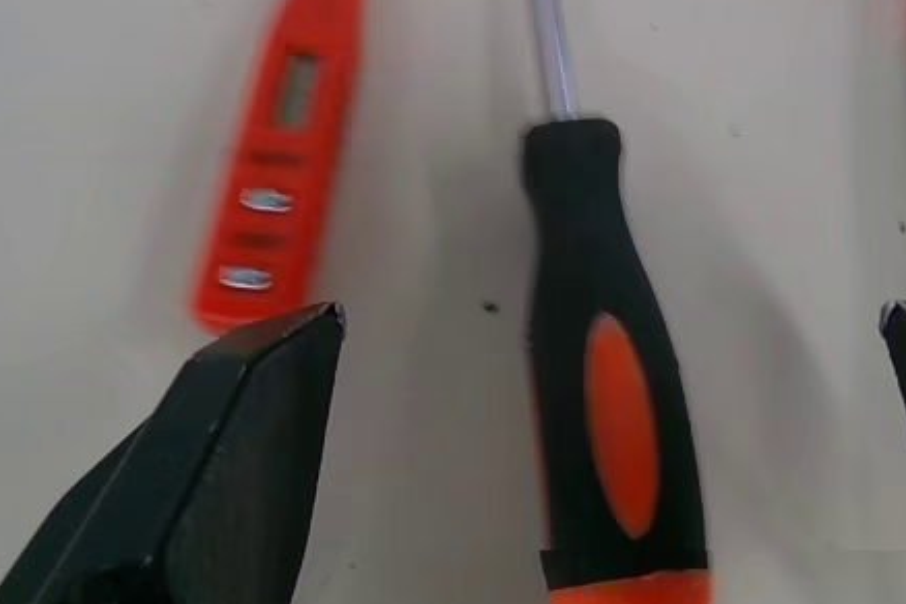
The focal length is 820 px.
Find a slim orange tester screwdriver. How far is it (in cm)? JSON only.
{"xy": [263, 251], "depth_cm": 12.8}
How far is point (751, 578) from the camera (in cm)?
12.3
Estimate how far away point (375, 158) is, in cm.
14.6
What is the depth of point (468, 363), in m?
0.13
